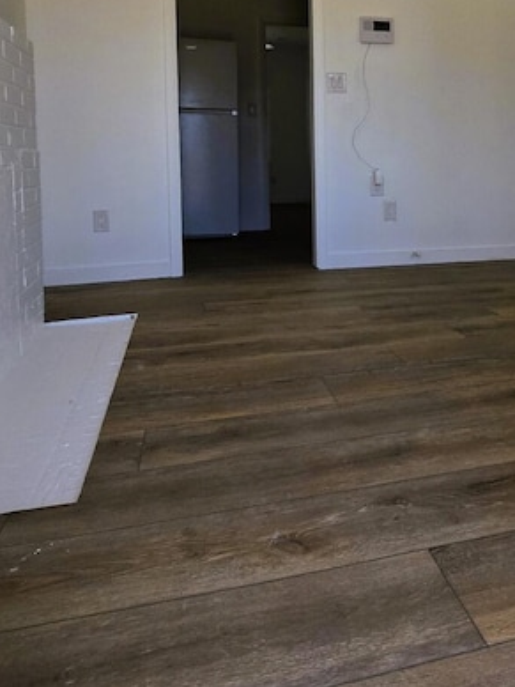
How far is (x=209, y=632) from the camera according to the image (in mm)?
959

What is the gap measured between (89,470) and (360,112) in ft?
8.66

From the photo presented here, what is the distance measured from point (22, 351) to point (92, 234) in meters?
1.27

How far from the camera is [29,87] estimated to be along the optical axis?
8.59 feet

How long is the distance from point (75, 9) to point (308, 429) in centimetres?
271

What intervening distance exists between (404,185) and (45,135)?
2067 mm

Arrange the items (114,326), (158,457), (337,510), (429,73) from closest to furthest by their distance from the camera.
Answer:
(337,510), (158,457), (114,326), (429,73)

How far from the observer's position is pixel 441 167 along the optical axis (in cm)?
342

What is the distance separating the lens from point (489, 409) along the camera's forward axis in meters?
1.53

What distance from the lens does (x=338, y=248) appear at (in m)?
3.51

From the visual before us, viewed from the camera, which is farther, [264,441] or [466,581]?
[264,441]

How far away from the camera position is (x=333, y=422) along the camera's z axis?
5.09 ft

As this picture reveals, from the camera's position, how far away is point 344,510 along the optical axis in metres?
1.19

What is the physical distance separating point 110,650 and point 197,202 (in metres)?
4.67

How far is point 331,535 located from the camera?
1.13 meters

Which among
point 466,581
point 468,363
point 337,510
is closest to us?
point 466,581

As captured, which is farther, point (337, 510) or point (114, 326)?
point (114, 326)

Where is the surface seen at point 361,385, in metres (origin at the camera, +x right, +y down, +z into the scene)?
(0.32, 0.11, 1.76)

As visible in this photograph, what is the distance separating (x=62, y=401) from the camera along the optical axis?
6.04 feet

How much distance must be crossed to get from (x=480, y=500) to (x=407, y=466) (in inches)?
7.3

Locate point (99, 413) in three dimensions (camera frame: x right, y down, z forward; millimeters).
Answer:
(-394, 153, 1726)

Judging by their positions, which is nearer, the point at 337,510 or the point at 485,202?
the point at 337,510

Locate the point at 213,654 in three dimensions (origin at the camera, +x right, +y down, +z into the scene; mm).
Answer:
(-42, 395, 921)
